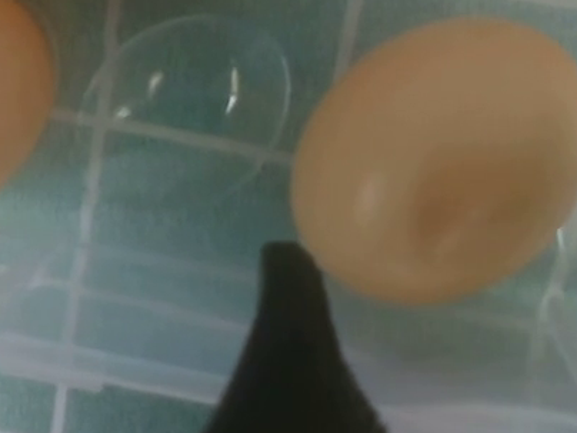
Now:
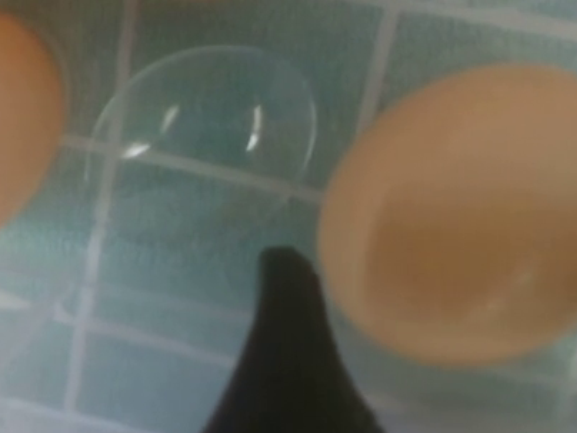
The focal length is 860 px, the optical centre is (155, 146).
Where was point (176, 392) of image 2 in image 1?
[167, 353]
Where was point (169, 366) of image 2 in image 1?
[159, 328]
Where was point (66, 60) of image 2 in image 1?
[56, 36]
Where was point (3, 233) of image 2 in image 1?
[0, 204]
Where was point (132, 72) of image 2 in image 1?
[118, 44]
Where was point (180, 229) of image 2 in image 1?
[167, 195]
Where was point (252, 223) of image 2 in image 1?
[235, 187]
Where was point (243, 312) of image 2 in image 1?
[228, 273]
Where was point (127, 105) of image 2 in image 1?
[115, 77]
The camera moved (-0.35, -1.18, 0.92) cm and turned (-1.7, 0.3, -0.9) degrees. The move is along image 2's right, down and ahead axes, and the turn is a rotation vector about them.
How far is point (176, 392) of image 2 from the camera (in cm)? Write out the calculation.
Match in image 1: (167, 353)
Lens distortion: small
Corrected for the turn = (167, 353) rotated by (1.7, -0.3, 0.9) degrees = (159, 326)
Parallax in y = 326 - 392 = -66 px
Pixels from centre = 326 - 146 = 180 px
Depth = (focal length * move down - pixels from centre * move ahead) / parallax = (860 * (-1.18) - 180 * 0.92) / (-66) = (-1014.8 - 165.6) / (-66) = -1180.4 / (-66) = 17.9 cm
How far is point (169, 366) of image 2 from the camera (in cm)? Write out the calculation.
Match in image 1: (159, 328)
Lens distortion: small
Corrected for the turn = (159, 328) rotated by (1.7, -0.3, 0.9) degrees = (152, 302)
Parallax in y = 302 - 366 = -64 px
Pixels from centre = 302 - 146 = 156 px
Depth = (focal length * move down - pixels from centre * move ahead) / parallax = (860 * (-1.18) - 156 * 0.92) / (-64) = (-1014.8 - 143.52) / (-64) = -1158.32 / (-64) = 18.1 cm
